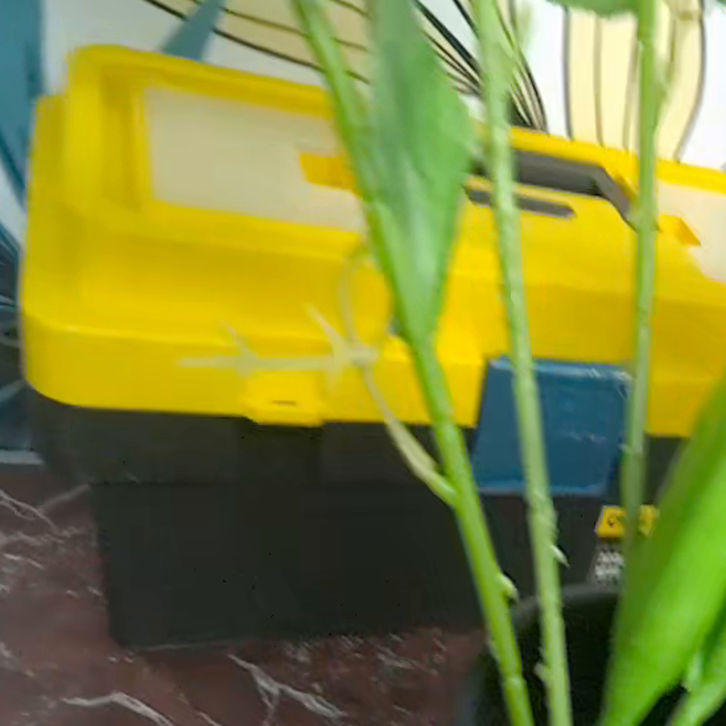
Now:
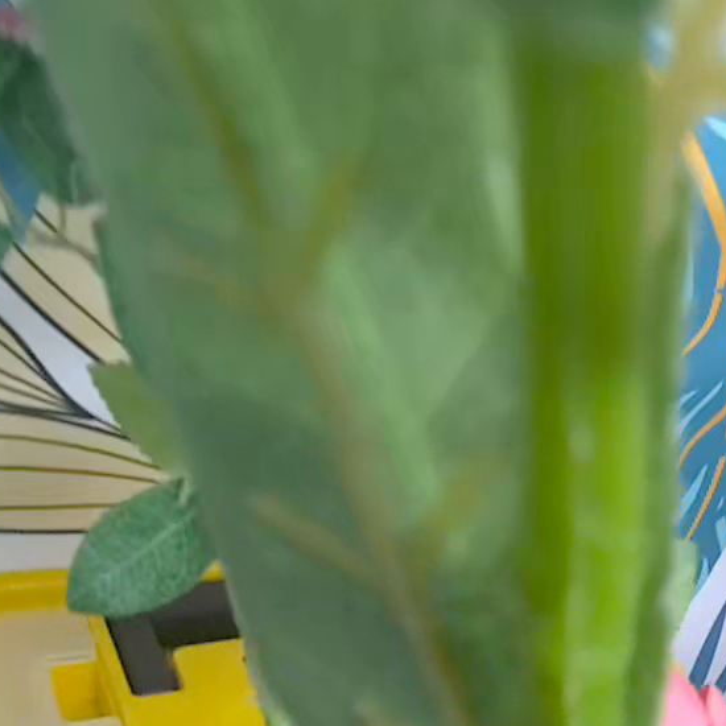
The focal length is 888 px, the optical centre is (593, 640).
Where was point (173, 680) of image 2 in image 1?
hidden
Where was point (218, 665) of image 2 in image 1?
hidden
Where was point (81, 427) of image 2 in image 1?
out of view
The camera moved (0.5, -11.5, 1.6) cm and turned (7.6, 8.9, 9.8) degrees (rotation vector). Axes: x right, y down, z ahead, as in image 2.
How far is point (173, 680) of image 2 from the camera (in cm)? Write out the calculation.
In image 1: hidden, so can't triangulate
Depth by eye ≈ 33.6 cm
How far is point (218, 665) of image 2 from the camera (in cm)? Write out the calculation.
In image 1: hidden, so can't triangulate
Depth by eye ≈ 34.7 cm
